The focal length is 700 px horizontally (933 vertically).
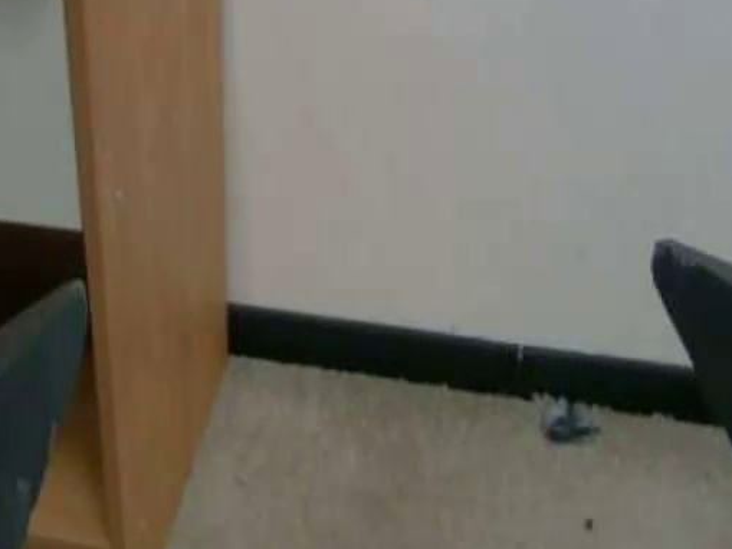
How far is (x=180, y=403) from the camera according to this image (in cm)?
69.7

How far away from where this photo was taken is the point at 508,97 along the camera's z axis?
0.739 metres

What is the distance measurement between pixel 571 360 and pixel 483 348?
10.1 cm

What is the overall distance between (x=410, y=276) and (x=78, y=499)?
1.334 ft

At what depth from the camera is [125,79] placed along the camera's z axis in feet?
1.640

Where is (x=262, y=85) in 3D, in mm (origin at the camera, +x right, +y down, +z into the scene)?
(-114, -157, 758)

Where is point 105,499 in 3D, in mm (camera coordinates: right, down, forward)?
(-212, 137, 565)

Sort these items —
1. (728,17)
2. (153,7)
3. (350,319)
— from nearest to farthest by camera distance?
(153,7)
(728,17)
(350,319)

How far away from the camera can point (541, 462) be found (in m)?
0.788

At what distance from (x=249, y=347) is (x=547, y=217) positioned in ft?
1.238

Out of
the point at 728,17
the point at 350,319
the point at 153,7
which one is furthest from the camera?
the point at 350,319

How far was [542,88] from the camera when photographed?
733mm

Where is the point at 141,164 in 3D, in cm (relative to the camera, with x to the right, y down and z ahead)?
(-18.1, -6.7, 55.1)

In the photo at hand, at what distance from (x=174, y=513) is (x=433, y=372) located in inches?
13.23

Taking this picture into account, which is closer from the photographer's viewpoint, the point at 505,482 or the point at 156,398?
the point at 156,398

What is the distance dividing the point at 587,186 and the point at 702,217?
12.4cm

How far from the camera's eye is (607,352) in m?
0.841

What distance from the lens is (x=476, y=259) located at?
0.813m

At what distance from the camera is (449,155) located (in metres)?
0.770

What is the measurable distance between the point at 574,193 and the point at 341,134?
10.13 inches

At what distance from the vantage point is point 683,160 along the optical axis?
74.7cm

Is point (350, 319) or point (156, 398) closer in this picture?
point (156, 398)

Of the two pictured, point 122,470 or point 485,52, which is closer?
point 122,470
